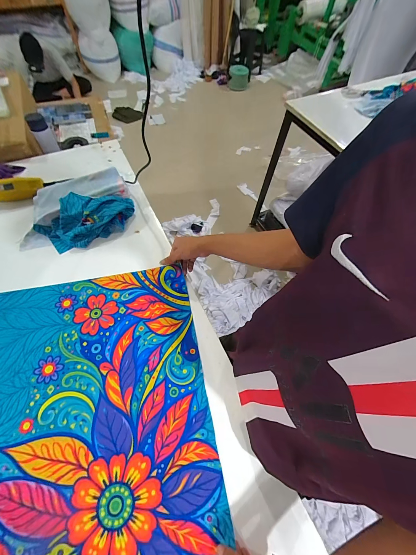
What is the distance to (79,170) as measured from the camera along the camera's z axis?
864mm

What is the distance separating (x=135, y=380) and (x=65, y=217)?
493 mm

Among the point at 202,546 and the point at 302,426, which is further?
the point at 202,546

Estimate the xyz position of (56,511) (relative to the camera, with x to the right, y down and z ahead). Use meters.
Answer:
(-0.265, 0.408, 0.412)

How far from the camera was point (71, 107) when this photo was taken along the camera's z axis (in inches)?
47.46

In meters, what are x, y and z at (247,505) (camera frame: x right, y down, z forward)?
(0.073, 0.417, 0.433)

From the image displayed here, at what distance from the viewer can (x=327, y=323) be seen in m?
0.234

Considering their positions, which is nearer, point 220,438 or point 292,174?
point 220,438

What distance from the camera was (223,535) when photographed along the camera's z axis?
1.354 feet

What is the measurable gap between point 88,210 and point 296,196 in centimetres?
124.9

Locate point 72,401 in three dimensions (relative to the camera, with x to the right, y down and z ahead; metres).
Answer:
(-0.285, 0.261, 0.498)

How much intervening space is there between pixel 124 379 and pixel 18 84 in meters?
1.509

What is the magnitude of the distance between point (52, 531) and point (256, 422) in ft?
1.282

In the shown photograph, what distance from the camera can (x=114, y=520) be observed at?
411 mm

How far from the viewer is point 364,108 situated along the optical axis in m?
1.036

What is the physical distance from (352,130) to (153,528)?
66.95 inches

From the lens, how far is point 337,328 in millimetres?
222

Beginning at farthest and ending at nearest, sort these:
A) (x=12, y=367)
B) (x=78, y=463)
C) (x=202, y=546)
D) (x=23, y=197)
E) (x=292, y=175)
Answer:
(x=292, y=175), (x=23, y=197), (x=12, y=367), (x=78, y=463), (x=202, y=546)

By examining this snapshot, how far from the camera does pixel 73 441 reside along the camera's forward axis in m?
0.465

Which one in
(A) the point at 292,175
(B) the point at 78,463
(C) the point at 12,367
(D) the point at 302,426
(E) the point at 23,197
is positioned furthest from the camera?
(A) the point at 292,175

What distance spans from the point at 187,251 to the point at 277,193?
1.685 m

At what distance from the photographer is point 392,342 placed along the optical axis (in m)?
0.180
